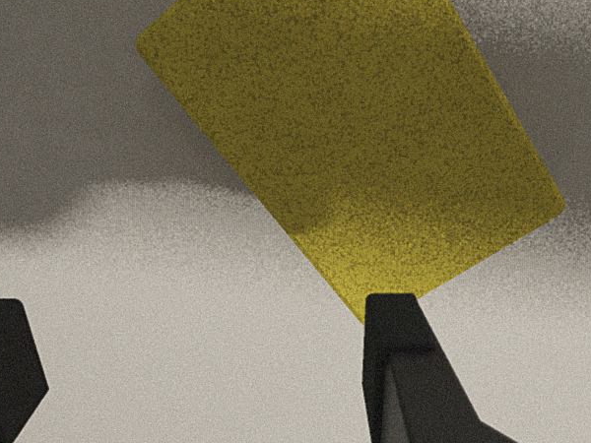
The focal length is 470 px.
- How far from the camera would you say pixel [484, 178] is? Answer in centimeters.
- Its depth is about 13.4cm.
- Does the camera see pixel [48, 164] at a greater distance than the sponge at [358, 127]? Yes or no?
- Yes.
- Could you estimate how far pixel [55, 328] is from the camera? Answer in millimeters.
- I'd say 187mm.
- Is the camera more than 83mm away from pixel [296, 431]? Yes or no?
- Yes.
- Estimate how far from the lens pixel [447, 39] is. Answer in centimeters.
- Roughly 12.0cm from the viewpoint.
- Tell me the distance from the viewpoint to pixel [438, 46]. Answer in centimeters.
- Looks like 12.1cm.
